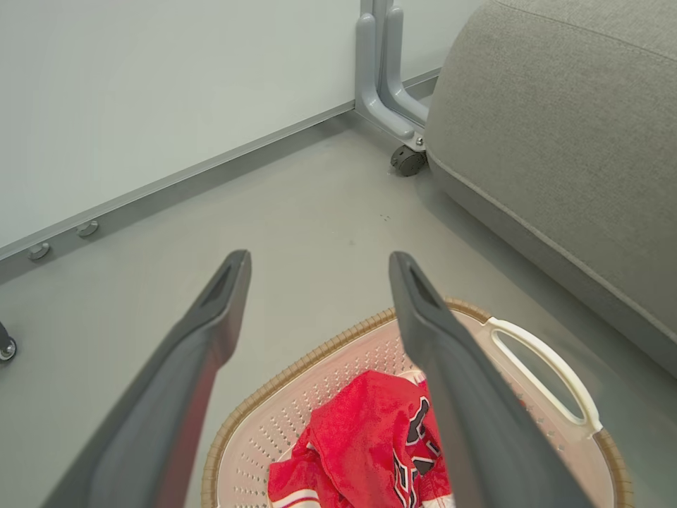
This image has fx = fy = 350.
how far away is the clothing near (366, 444) from the camera in this shot
Use centimeters. No need to be exact. Format: JSON

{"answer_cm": 31}

The floor rail near (92, 212) or the spot at pixel (295, 460): which one is farther away from the camera? Format: JSON

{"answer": "floor rail near (92, 212)"}

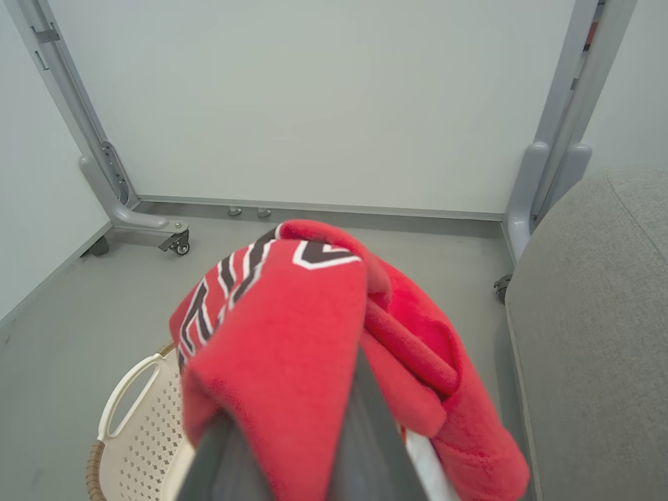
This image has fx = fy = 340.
how far away is the basket near (137, 418) from the camera in this shot
Use centimeters. No need to be exact. Format: JSON

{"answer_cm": 37}

